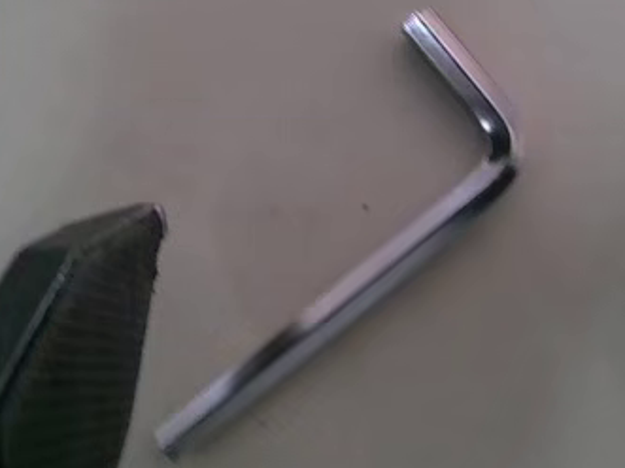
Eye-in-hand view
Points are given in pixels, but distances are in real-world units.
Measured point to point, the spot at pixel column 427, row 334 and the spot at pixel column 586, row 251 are 0.025 m apart.
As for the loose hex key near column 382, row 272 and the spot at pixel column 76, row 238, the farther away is the loose hex key near column 382, row 272.
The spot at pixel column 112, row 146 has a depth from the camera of 0.110 m.
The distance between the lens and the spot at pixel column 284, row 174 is 0.107 m.
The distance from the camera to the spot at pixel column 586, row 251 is 0.103 m.
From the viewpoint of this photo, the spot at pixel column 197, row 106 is 0.109 m away.
